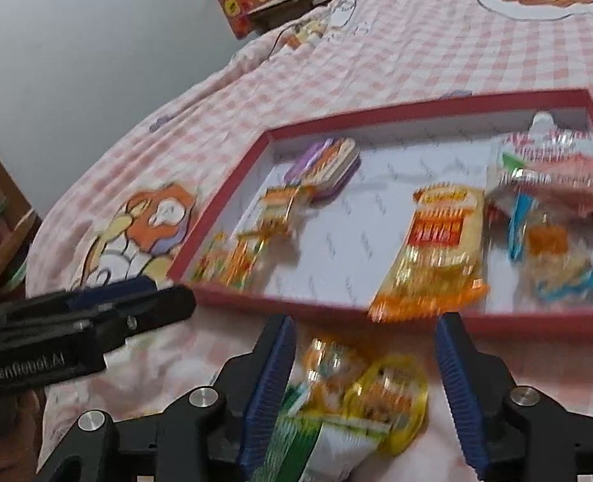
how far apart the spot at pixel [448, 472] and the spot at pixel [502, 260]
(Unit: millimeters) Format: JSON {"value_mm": 113}
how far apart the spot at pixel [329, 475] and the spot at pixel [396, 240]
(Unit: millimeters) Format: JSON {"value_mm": 144}
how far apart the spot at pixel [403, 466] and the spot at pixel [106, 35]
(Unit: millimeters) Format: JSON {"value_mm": 1918}
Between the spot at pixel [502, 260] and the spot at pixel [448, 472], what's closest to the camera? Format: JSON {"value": "spot at pixel [448, 472]"}
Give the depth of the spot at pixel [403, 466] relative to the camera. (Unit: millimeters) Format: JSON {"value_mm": 146}
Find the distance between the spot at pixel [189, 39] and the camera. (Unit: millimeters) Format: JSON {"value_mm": 1798}
